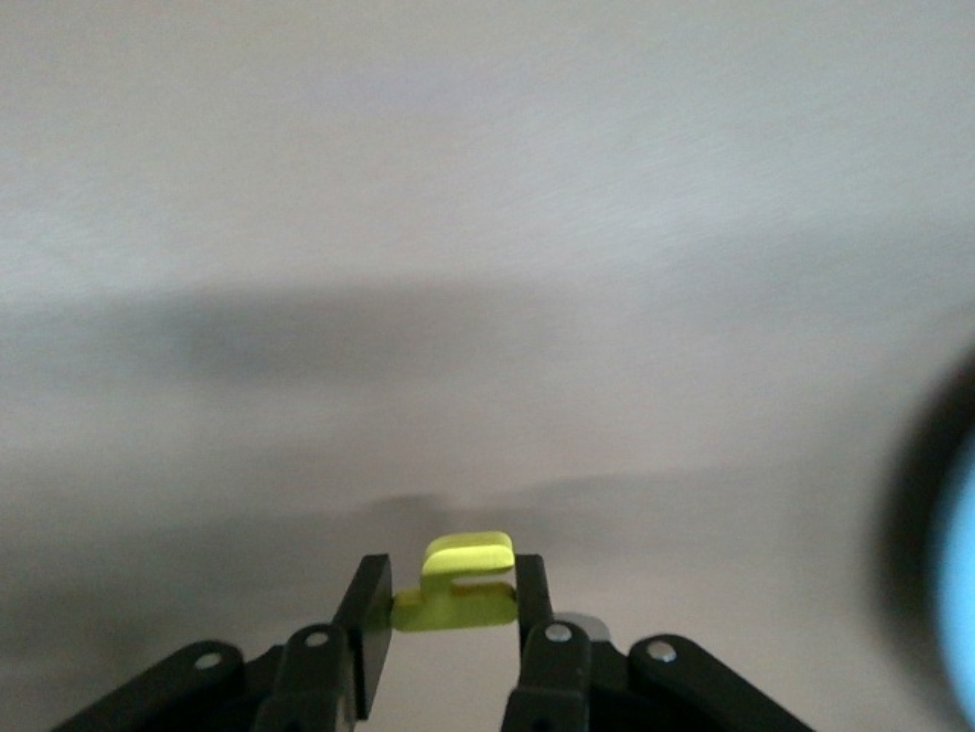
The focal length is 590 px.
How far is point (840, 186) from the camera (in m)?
0.188
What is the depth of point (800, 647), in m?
0.216
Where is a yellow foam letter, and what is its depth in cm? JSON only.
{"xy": [457, 580], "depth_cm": 15.2}
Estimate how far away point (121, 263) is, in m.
0.182
